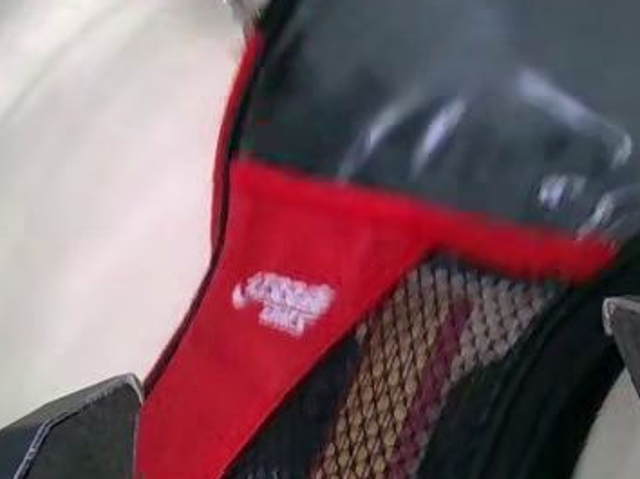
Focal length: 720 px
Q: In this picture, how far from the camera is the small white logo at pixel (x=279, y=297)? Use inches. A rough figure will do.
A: It's about 7 inches away.
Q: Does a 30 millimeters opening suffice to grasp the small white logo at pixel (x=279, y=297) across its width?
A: yes
